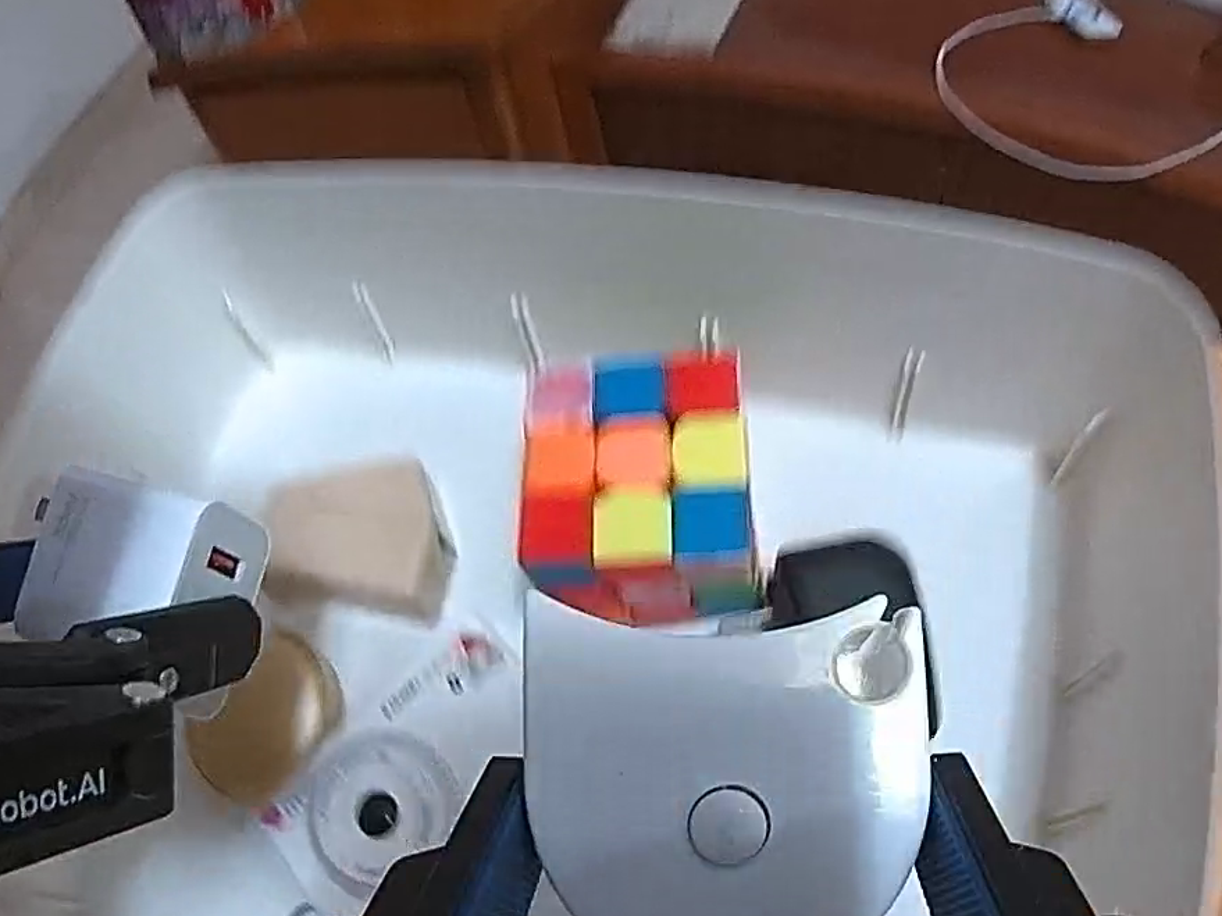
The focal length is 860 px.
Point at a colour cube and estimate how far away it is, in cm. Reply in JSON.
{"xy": [636, 528], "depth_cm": 18.8}
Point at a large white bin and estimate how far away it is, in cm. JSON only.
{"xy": [218, 359], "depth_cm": 25.6}
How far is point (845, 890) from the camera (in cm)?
9.9
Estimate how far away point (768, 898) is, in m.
0.100
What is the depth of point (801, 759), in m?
0.102
